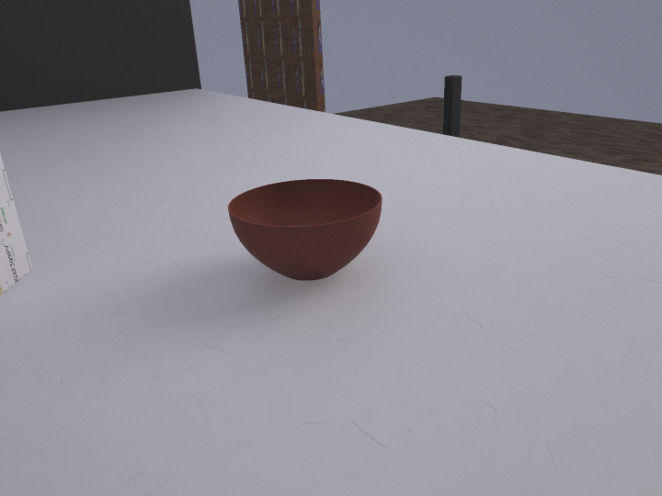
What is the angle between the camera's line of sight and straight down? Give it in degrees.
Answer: 67
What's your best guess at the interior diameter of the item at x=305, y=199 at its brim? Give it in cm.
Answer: 9.3
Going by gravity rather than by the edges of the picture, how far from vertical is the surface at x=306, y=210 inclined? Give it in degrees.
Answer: 27
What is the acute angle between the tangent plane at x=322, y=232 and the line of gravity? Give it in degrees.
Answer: 5
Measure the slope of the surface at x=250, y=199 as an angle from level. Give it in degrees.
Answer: 83
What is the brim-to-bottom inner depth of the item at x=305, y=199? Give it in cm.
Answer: 4.0
